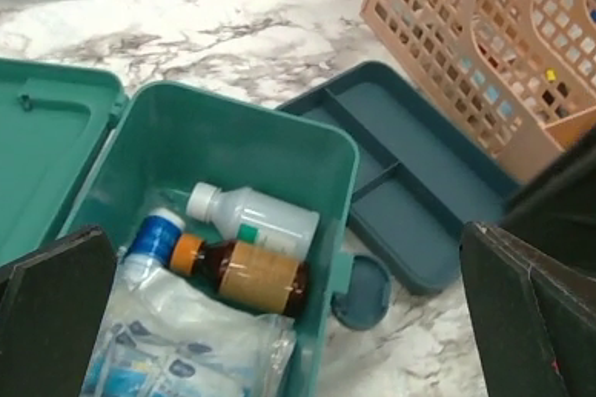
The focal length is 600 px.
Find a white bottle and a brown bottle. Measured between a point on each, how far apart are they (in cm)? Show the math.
White bottle: at (280, 226), depth ≈ 45.7 cm
Brown bottle: at (266, 280), depth ≈ 43.0 cm
Difference in the image plane ≈ 3.6 cm
Depth difference = 45.7 − 43.0 = 2.7 cm
Straight-line distance = √(difference in the image plane² + depth difference²) = √(3.6² + 2.7²) = 4.5 cm
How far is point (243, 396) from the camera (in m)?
0.350
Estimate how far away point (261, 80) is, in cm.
60.2
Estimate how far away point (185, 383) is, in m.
0.338
